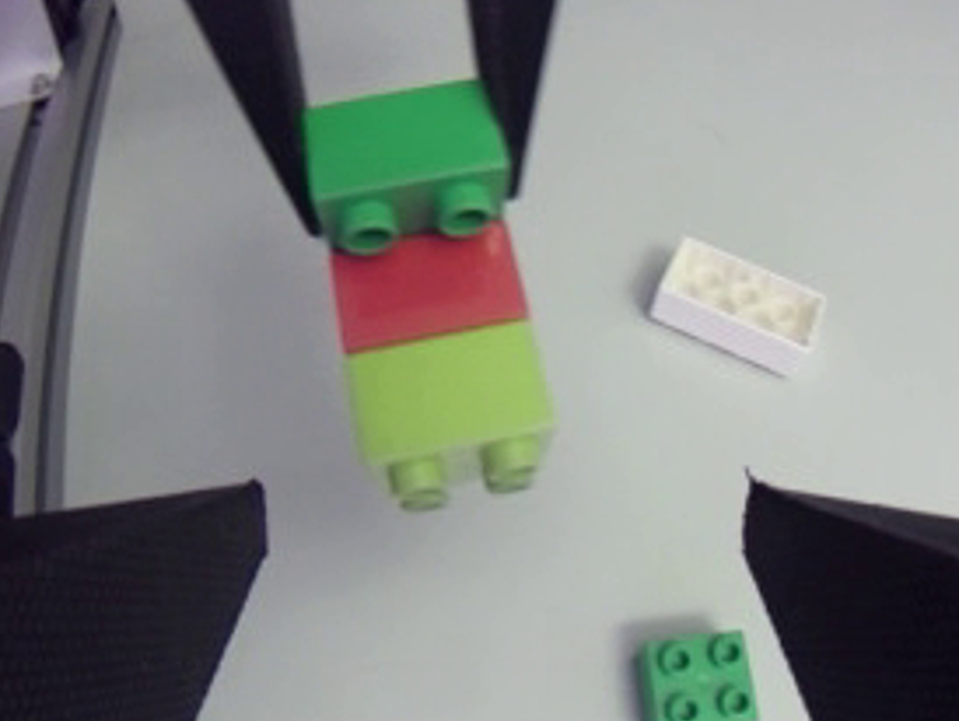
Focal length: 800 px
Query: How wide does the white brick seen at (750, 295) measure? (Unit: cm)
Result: 3.9
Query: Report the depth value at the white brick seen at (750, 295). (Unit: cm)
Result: 30.6
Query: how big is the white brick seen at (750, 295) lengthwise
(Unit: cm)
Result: 6.6
